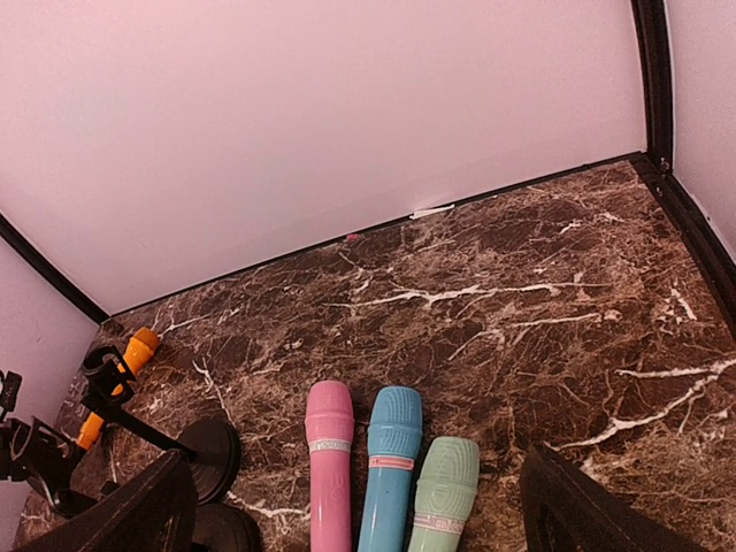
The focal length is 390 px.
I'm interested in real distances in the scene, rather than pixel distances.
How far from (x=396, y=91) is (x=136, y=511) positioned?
0.462 metres

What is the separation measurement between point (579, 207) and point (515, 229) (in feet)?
0.265

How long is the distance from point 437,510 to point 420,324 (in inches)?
7.91

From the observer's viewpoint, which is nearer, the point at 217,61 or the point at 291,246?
the point at 217,61

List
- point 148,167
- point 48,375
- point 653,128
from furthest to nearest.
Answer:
1. point 48,375
2. point 148,167
3. point 653,128

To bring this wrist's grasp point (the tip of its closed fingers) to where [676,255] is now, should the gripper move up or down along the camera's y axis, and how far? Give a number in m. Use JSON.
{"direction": "up", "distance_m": 0.073}

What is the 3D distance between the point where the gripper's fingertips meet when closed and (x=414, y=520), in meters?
0.197

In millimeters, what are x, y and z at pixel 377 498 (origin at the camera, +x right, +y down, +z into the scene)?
(15, 166, 264)

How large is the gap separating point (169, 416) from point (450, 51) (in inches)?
23.14

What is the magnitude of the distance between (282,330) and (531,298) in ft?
0.995

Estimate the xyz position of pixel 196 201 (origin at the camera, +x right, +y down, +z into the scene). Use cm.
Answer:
(-25.4, -11.9, 58.0)

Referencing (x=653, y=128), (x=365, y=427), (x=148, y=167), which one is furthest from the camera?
(x=148, y=167)

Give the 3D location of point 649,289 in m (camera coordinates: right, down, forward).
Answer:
(0.269, 0.011, 0.295)

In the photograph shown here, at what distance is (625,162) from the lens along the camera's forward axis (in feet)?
1.320

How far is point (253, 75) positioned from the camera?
427 millimetres

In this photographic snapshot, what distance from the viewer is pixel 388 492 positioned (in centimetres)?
26.4

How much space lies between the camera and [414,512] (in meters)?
0.268

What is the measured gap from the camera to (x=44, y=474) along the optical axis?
19.6 centimetres

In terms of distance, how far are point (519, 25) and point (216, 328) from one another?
57.3 centimetres

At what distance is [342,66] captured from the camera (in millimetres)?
412

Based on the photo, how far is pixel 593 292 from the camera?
325 millimetres

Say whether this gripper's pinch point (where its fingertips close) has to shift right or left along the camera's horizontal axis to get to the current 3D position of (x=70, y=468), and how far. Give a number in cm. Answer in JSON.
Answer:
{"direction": "left", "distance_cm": 21.5}

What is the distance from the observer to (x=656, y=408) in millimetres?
231

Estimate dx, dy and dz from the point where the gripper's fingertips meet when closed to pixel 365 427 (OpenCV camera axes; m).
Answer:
(0.007, 0.088, 0.257)

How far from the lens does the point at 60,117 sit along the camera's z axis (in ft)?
1.549

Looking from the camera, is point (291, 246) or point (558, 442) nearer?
point (558, 442)

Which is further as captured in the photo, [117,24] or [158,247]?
[158,247]
